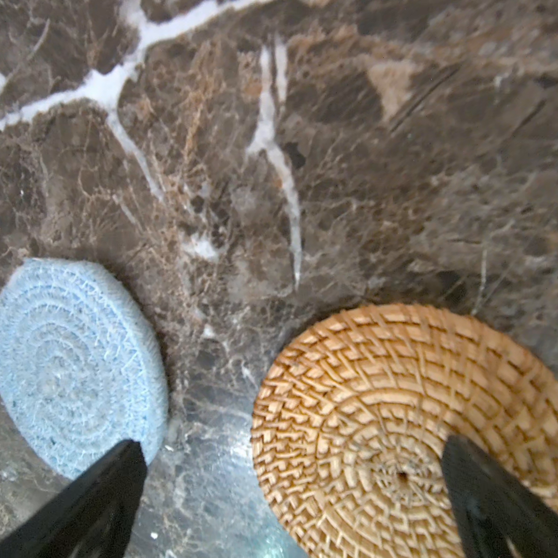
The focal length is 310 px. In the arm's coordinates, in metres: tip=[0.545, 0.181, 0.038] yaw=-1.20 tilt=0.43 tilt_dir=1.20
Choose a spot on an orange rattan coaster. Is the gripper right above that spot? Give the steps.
Orange rattan coaster: at (392, 376)
Spot straight below the gripper: (310, 422)
Error right in the image ~ 0.026 m
Error up in the image ~ 0.021 m
Image right, in the arm's axes = (cos(yaw), sin(yaw)) = (cos(-1.20), sin(-1.20)) = (0.362, -0.932)
Image up, in the arm's axes = (-sin(yaw), cos(yaw)) = (0.932, 0.362)
Move = error right * image right + error up * image up = 0.026 * (0.362, -0.932) + 0.021 * (0.932, 0.362) = (0.029, -0.017) m
Target = tip + move = (0.545, 0.181) + (0.029, -0.017) = (0.574, 0.164) m
Length of the move = sqrt(0.029**2 + (-0.017)**2) = 0.034 m
Lined up (within 0.02 m)? 0.034 >= 0.02, so no
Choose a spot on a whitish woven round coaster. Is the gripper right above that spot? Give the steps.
Whitish woven round coaster: at (75, 353)
Spot straight below the gripper: (310, 422)
Error right in the image ~ -0.108 m
Error up in the image ~ 0.010 m
Image right, in the arm's axes = (cos(yaw), sin(yaw)) = (cos(-1.20), sin(-1.20)) = (0.362, -0.932)
Image up, in the arm's axes = (-sin(yaw), cos(yaw)) = (0.932, 0.362)
Move = error right * image right + error up * image up = -0.108 * (0.362, -0.932) + 0.010 * (0.932, 0.362) = (-0.030, 0.104) m
Target = tip + move = (0.545, 0.181) + (-0.030, 0.104) = (0.515, 0.285) m
Length of the move = sqrt((-0.030)**2 + 0.104**2) = 0.108 m
Lined up (within 0.02 m)? 0.108 >= 0.02, so no
